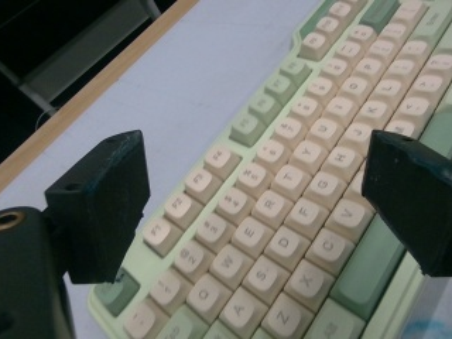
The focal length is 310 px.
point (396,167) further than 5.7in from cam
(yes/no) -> No.
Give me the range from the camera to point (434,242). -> 2.9in.
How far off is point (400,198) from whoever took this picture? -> 3.4in.
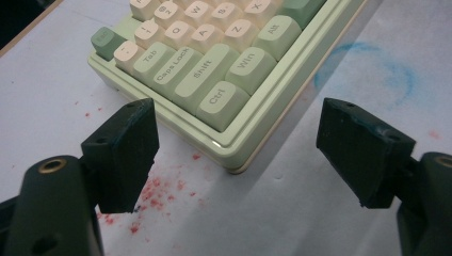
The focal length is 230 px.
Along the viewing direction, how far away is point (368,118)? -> 3.3in.
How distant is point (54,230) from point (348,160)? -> 3.8in.
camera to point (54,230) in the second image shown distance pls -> 2.0in.
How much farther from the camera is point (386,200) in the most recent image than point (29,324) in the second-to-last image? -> 1.1in.
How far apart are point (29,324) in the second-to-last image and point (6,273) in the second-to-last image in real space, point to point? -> 0.6in.
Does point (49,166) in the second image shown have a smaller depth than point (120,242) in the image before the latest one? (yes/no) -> Yes.
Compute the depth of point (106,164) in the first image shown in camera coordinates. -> 3.4in.
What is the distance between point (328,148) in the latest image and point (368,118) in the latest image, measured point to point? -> 0.9in.
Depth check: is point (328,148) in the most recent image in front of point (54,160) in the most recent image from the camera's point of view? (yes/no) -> No.
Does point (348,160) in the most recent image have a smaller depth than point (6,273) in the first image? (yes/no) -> No.
